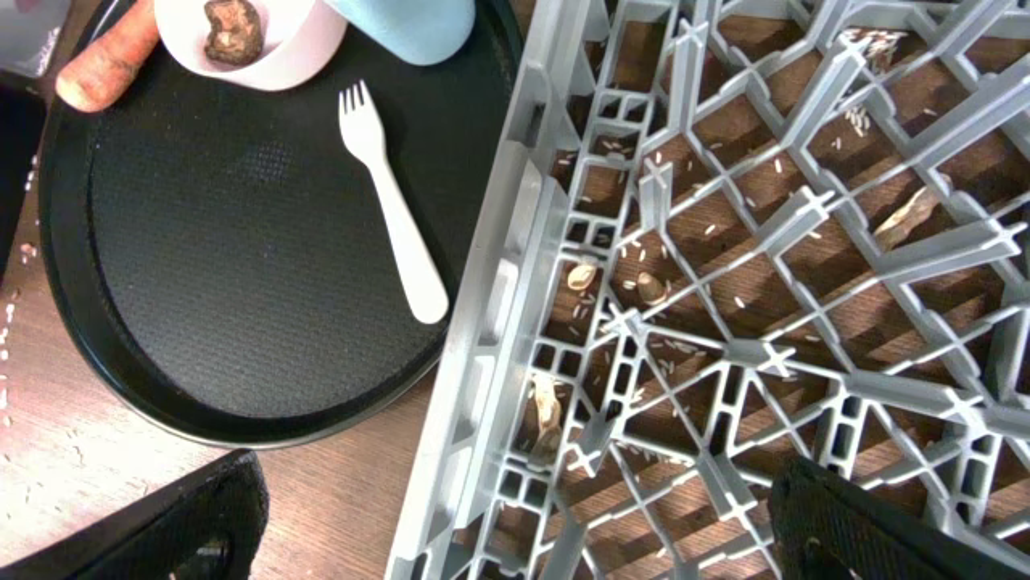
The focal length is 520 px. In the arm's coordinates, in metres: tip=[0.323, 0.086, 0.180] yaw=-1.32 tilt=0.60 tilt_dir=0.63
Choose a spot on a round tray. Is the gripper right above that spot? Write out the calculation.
Round tray: pixel (245, 329)
Spot straight below the gripper: (597, 402)
Error right in the image ≈ -0.223 m
Error up in the image ≈ 0.037 m
Image right, in the arm's axes = (cos(yaw), sin(yaw)) = (cos(-1.32), sin(-1.32)) = (0.248, -0.969)
Image up, in the arm's axes = (-sin(yaw), cos(yaw)) = (0.969, 0.248)
Move = error right · image right + error up · image up = -0.223 · (0.248, -0.969) + 0.037 · (0.969, 0.248) = (-0.019, 0.225) m
Goal = tip + move = (0.323, 0.086) + (-0.019, 0.225) = (0.304, 0.311) m
Length of the move = √((-0.019)² + 0.225²) = 0.226 m
Lined up (within 0.02 m)? 0.226 ≥ 0.02, so no
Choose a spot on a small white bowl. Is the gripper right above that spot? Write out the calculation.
Small white bowl: pixel (301, 24)
Spot straight below the gripper: (597, 402)
Error right in the image ≈ -0.161 m
Error up in the image ≈ 0.206 m
Image right, in the arm's axes = (cos(yaw), sin(yaw)) = (cos(-1.32), sin(-1.32)) = (0.248, -0.969)
Image up, in the arm's axes = (-sin(yaw), cos(yaw)) = (0.969, 0.248)
Move = error right · image right + error up · image up = -0.161 · (0.248, -0.969) + 0.206 · (0.969, 0.248) = (0.160, 0.207) m
Goal = tip + move = (0.323, 0.086) + (0.160, 0.207) = (0.483, 0.293) m
Length of the move = √(0.160² + 0.207²) = 0.262 m
Lined up (within 0.02 m)? 0.262 ≥ 0.02, so no
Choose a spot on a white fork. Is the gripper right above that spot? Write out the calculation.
White fork: pixel (359, 118)
Spot straight below the gripper: (597, 402)
Error right in the image ≈ -0.140 m
Error up in the image ≈ 0.163 m
Image right, in the arm's axes = (cos(yaw), sin(yaw)) = (cos(-1.32), sin(-1.32)) = (0.248, -0.969)
Image up, in the arm's axes = (-sin(yaw), cos(yaw)) = (0.969, 0.248)
Move = error right · image right + error up · image up = -0.140 · (0.248, -0.969) + 0.163 · (0.969, 0.248) = (0.123, 0.176) m
Goal = tip + move = (0.323, 0.086) + (0.123, 0.176) = (0.446, 0.262) m
Length of the move = √(0.123² + 0.176²) = 0.215 m
Lined up (within 0.02 m)? 0.215 ≥ 0.02, so no
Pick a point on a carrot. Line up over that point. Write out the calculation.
Carrot: pixel (98, 74)
Spot straight below the gripper: (597, 402)
Error right in the image ≈ -0.336 m
Error up in the image ≈ 0.211 m
Image right, in the arm's axes = (cos(yaw), sin(yaw)) = (cos(-1.32), sin(-1.32)) = (0.248, -0.969)
Image up, in the arm's axes = (-sin(yaw), cos(yaw)) = (0.969, 0.248)
Move = error right · image right + error up · image up = -0.336 · (0.248, -0.969) + 0.211 · (0.969, 0.248) = (0.121, 0.378) m
Goal = tip + move = (0.323, 0.086) + (0.121, 0.378) = (0.444, 0.464) m
Length of the move = √(0.121² + 0.378²) = 0.397 m
Already lined up (within 0.02 m)? 0.397 ≥ 0.02, so no
